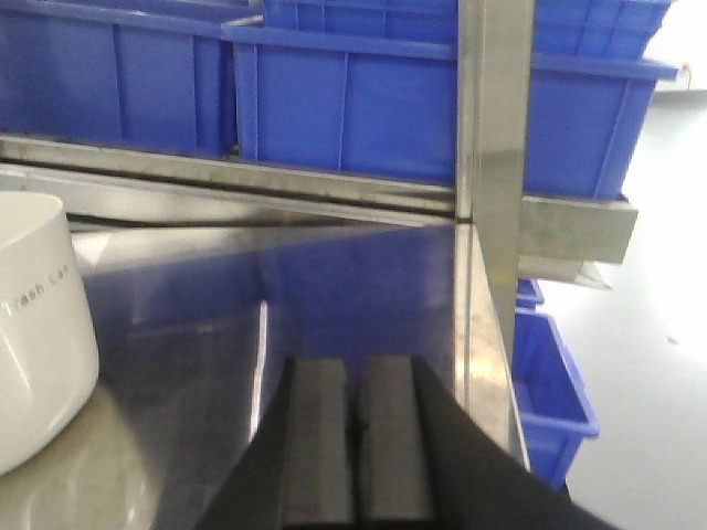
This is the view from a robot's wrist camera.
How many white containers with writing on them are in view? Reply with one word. One
From this vantage point, how far off is the white bin seen at (33, 342)? Roughly is fine. ~0.27 meters
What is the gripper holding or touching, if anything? The gripper doesn't appear to be holding anything.
What's the depth of the spot at (185, 479) in this frame? Roughly is fine. ~0.26 meters
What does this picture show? A gripper points toward a shiny metal surface with a white container at the left, blue bins on a metal shelf behind it, and more blue plastic lower down on the right.
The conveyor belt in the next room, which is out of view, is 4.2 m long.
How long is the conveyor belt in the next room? The conveyor belt in the next room is 4.2 m long.
